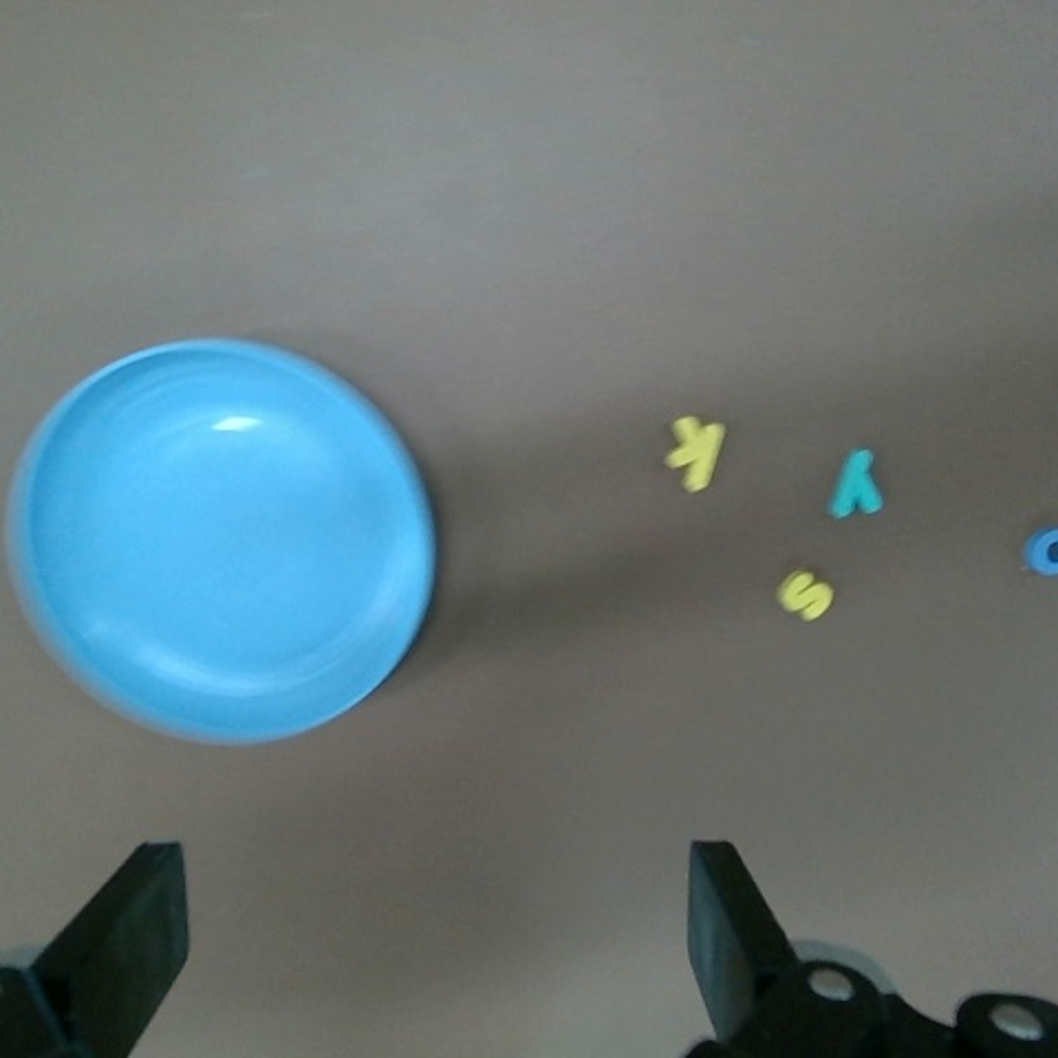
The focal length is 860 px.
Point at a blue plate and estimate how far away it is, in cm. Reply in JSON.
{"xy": [219, 523], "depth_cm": 42.2}
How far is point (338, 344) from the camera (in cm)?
40.9
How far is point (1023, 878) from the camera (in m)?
0.491
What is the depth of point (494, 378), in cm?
41.5
